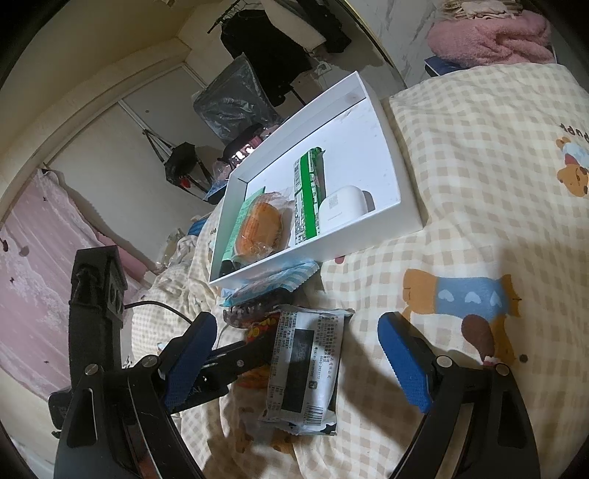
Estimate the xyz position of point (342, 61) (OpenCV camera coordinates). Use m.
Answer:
(0.318, -1.331, 1.148)

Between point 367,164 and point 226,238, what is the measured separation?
0.727ft

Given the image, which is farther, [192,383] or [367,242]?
[367,242]

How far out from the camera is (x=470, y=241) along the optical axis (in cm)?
8.9

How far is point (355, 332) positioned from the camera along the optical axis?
5.16 inches

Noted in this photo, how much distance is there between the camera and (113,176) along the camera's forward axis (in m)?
1.098

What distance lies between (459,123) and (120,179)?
1713 millimetres

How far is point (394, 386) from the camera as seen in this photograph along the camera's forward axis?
90 mm

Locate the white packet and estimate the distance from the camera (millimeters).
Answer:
(305, 361), 137 millimeters

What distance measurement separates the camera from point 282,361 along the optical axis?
5.56 inches

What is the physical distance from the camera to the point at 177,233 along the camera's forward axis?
4.705 ft

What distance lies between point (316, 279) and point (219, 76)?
50.60 inches

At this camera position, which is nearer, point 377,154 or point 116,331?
point 116,331

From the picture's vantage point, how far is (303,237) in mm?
209

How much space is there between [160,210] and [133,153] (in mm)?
495

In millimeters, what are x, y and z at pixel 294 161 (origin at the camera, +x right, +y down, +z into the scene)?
(-4, -119, 281)

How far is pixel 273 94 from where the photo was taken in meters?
1.176

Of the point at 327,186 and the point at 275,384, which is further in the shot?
the point at 327,186
